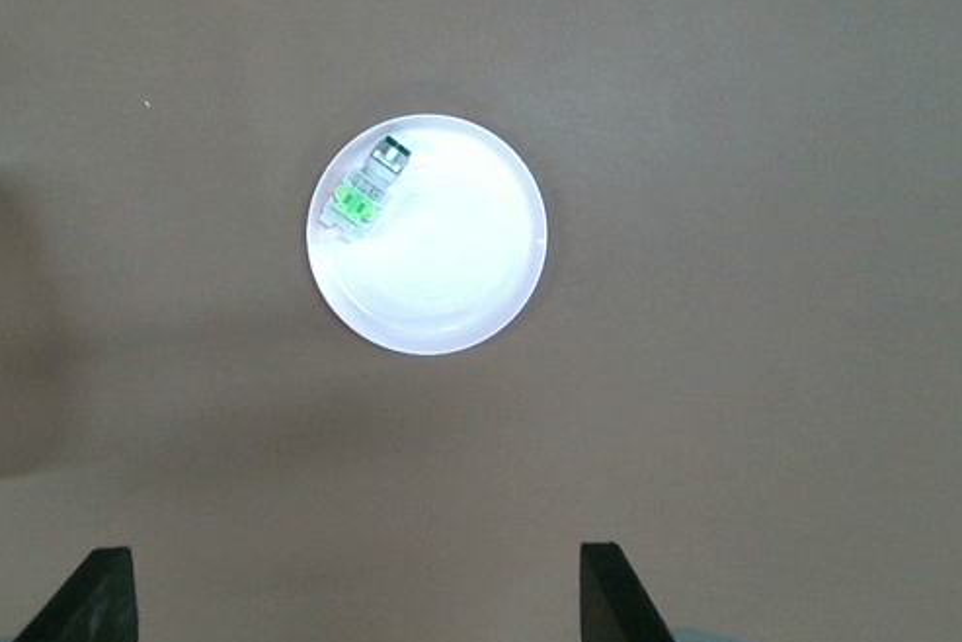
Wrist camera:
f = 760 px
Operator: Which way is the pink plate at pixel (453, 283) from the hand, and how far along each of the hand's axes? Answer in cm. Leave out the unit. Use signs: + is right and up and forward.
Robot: +5.0, +1.0, +43.6
